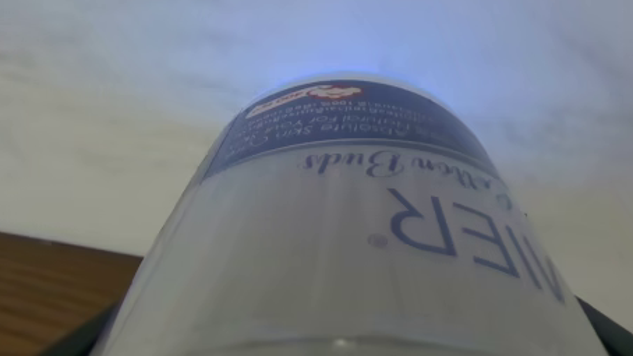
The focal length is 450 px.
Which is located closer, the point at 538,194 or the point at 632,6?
the point at 632,6

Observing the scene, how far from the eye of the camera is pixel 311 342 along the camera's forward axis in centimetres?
5.0

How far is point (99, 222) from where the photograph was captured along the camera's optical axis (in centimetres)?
28.0

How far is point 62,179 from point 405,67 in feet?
0.66

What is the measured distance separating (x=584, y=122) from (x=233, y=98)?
0.473 feet

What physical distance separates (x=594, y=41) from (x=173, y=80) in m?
0.16

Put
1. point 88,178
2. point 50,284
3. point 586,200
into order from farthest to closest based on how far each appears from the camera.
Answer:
point 50,284, point 88,178, point 586,200

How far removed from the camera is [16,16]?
188 mm

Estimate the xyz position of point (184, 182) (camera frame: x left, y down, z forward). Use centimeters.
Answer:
(6.8, 0.2, 24.0)

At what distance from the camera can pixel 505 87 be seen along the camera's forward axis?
0.552 ft

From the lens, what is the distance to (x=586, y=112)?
169mm

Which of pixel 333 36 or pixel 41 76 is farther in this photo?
pixel 41 76

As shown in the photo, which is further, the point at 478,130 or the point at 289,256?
the point at 478,130

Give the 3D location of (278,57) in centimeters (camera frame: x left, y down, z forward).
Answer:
(1.5, -4.8, 17.8)

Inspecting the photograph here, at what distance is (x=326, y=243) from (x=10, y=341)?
0.28 metres

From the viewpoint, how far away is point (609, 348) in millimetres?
65

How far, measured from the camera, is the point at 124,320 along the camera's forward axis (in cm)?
6.9

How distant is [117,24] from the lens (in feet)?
0.60

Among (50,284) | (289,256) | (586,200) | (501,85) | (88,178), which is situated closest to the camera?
(289,256)

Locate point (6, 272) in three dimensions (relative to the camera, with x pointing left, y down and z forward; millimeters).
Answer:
(192, 58, 290)

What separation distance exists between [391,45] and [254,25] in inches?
2.06

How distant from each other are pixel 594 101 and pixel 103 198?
0.25 metres

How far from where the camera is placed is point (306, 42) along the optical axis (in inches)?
6.76
